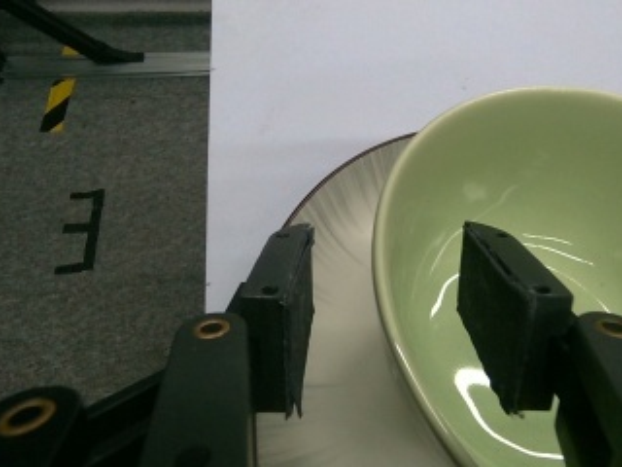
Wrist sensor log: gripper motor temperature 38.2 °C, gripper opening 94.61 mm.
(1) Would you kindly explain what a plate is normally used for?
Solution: A plate is normally used for serving and eating food.
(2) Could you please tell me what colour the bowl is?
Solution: Light green
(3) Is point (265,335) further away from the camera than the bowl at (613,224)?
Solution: No
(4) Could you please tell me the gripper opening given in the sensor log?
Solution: The gripper opening is given as 94.61 mm.
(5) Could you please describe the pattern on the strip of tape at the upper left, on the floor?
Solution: The tape has diagonal black and yellow stripes.
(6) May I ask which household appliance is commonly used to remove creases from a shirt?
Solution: An iron
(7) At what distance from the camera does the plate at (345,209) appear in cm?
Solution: 15.8
